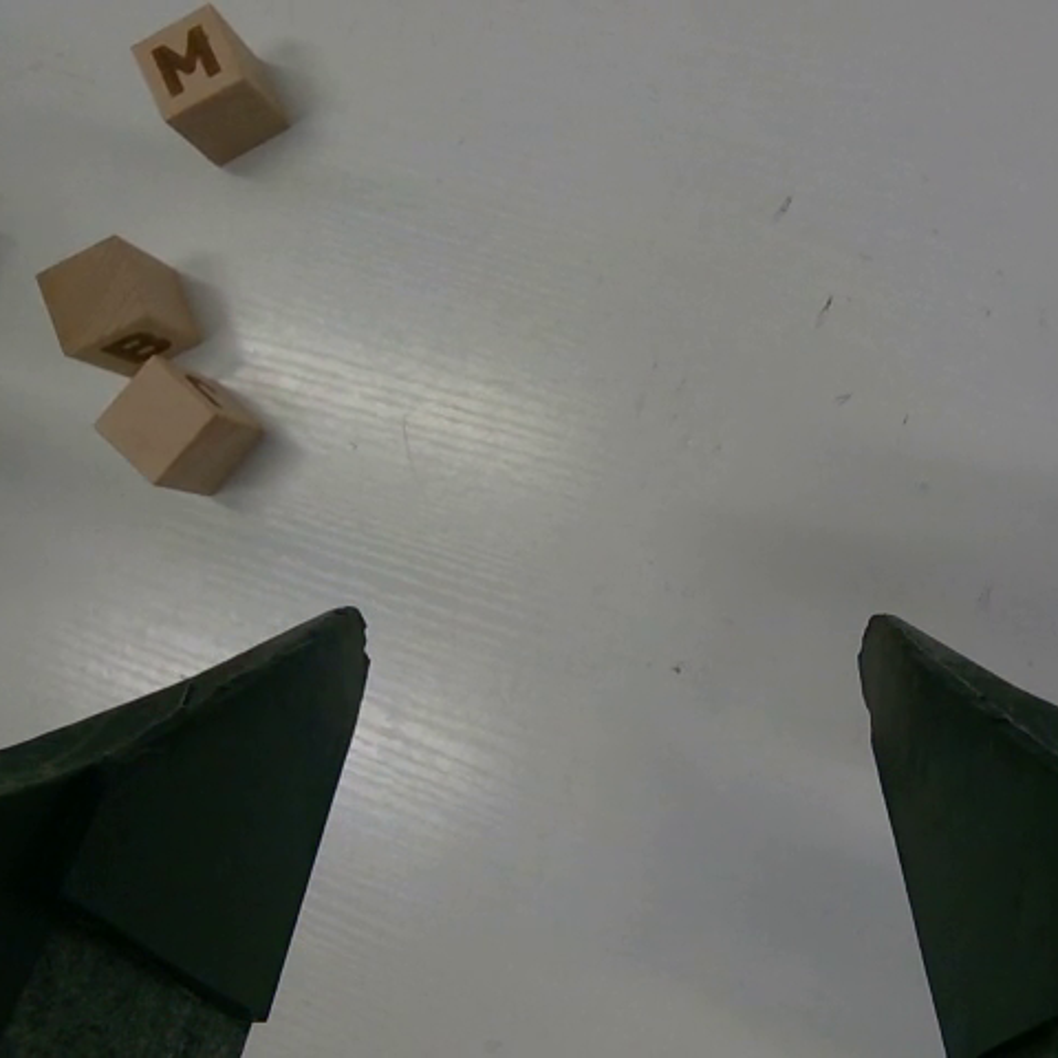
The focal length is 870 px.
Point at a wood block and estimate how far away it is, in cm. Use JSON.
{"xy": [214, 93], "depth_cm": 26.8}
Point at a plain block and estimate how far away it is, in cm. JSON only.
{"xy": [175, 424], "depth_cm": 26.0}
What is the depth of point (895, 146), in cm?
27.3
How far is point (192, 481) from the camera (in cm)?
27.3
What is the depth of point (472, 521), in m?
0.278
